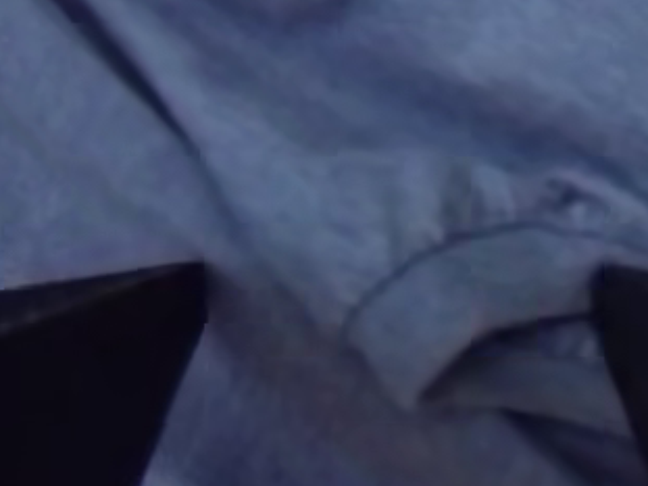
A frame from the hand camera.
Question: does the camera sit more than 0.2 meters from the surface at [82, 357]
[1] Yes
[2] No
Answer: 2

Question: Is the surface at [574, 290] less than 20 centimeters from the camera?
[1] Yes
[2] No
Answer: 1

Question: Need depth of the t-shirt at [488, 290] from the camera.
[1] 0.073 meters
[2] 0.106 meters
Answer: 2

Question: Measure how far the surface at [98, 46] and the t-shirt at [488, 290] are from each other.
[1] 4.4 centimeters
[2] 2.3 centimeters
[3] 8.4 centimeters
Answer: 3

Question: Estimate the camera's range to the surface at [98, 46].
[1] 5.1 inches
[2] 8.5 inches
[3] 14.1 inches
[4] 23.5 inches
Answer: 1

